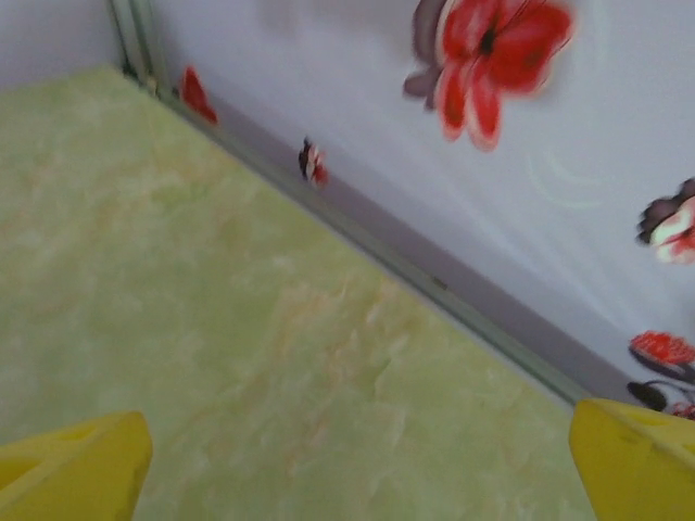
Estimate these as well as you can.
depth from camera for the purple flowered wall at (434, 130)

0.283 metres.

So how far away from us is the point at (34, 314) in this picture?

0.239 metres.

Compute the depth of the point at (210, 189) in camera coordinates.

0.325 metres.

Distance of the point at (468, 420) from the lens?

0.233 metres.

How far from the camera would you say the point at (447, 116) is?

0.272 metres.

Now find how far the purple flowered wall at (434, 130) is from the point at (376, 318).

0.131 metres.

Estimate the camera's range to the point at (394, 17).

0.260 metres.

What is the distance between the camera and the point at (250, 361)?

0.238 metres.

